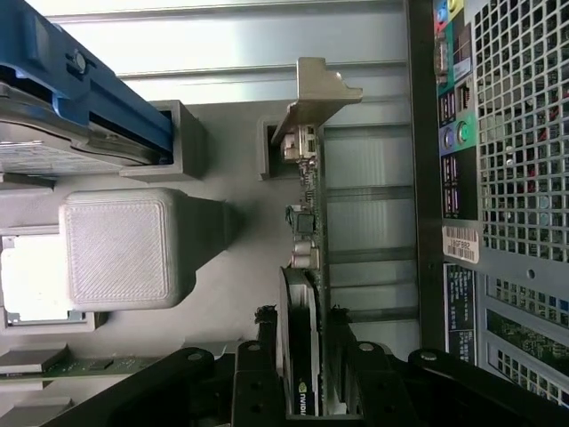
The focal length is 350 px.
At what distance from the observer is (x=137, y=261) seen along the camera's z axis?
0.260 ft

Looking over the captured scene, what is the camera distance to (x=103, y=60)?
0.223m

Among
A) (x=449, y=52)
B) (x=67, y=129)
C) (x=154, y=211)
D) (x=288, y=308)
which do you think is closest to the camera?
(x=154, y=211)

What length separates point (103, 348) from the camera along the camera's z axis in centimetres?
22.0

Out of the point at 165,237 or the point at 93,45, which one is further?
the point at 93,45

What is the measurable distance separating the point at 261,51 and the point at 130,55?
0.277 feet

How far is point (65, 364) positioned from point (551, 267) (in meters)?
0.256

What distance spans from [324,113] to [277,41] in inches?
4.82

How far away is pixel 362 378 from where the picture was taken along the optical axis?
0.087 metres

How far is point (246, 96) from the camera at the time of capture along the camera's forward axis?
0.732ft

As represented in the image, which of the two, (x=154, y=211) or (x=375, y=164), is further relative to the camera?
(x=375, y=164)

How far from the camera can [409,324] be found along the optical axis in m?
0.227

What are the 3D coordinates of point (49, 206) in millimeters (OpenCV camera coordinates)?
(-147, -7, 217)

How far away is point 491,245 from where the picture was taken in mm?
163

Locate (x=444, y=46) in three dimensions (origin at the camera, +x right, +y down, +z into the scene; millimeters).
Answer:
(88, -94, 191)

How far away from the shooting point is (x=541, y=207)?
0.426ft

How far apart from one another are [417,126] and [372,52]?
58mm

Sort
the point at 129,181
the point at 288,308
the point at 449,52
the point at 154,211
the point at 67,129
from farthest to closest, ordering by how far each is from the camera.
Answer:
the point at 129,181
the point at 449,52
the point at 288,308
the point at 67,129
the point at 154,211

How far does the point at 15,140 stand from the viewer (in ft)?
0.373

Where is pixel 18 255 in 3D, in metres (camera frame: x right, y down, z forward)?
(-0.157, 0.022, 0.204)

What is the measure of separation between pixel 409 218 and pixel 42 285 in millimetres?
228

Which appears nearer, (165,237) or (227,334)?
(165,237)
